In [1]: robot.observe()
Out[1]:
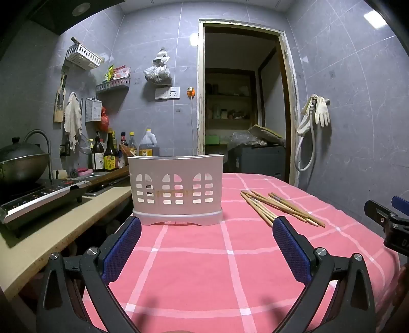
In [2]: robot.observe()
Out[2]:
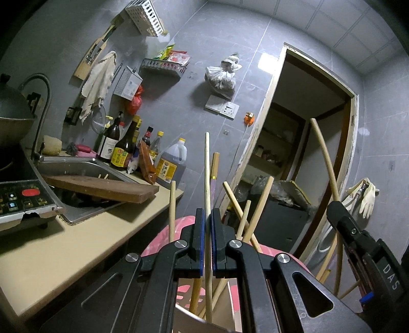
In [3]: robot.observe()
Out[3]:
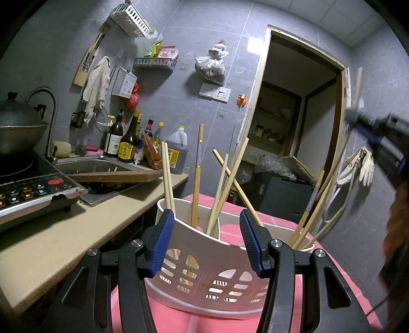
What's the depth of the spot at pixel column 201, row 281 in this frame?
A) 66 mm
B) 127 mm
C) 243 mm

B

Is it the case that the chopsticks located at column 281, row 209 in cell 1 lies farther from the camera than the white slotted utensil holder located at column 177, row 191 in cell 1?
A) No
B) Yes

B

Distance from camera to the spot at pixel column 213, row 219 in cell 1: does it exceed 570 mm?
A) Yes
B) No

B

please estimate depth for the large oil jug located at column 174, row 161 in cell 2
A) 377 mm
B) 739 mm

B

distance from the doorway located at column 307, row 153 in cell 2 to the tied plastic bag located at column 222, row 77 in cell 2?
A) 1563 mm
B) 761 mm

A

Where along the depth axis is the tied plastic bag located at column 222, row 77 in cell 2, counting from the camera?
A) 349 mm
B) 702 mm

B

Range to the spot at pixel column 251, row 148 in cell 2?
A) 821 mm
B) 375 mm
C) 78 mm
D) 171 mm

A

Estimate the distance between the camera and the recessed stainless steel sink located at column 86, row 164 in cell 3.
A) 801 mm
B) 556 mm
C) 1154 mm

B

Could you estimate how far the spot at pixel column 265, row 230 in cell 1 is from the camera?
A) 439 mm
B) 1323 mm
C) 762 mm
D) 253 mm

D

